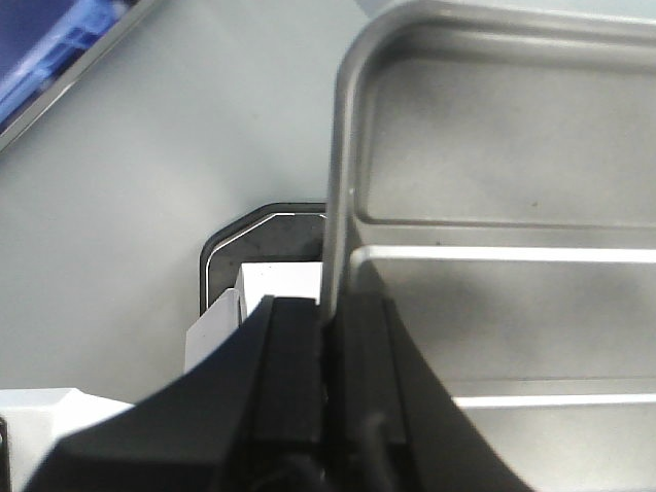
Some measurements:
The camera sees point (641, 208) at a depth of 14.5 centimeters.
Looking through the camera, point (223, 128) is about 96.5 centimeters away.
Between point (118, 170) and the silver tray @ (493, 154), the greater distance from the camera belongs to point (118, 170).
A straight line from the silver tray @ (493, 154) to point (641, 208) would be 4.9 centimeters long.
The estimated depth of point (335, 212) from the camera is 12.3 centimeters.
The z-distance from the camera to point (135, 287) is 98.9 centimeters.
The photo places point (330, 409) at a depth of 8.9 centimeters.
